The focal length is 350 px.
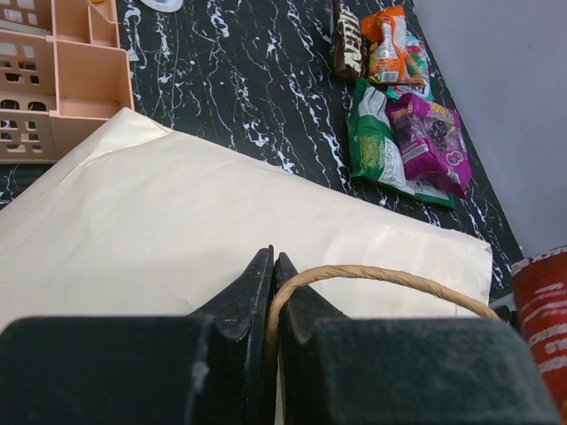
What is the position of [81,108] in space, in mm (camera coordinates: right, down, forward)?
(-222, -121, 389)

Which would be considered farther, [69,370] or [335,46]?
[335,46]

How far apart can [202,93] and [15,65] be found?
0.210 m

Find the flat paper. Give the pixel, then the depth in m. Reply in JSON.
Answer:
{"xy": [178, 213], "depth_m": 0.235}

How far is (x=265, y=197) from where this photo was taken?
9.71 inches

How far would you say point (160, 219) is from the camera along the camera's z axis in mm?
231

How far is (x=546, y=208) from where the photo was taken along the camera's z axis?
690mm

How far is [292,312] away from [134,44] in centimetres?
48.7

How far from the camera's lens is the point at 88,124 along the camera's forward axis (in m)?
0.313

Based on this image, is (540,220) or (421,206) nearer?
(421,206)

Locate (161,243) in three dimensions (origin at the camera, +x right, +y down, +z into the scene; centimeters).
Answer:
(-7.4, 1.9, 22.2)

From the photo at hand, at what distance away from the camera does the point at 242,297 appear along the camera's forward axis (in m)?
0.092

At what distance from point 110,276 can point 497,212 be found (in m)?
0.747

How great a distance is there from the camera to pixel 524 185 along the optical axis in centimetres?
71.6

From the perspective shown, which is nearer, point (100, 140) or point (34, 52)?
point (100, 140)

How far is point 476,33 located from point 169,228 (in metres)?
0.853

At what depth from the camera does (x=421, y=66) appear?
26.84 inches

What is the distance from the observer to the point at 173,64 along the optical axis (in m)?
0.471
